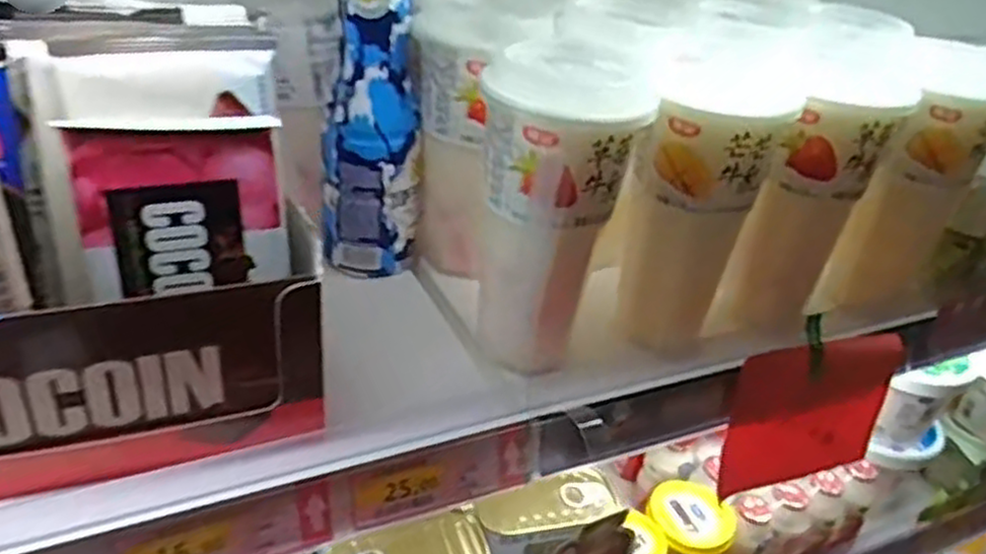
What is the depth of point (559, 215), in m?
0.392
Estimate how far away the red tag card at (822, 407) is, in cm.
52.2
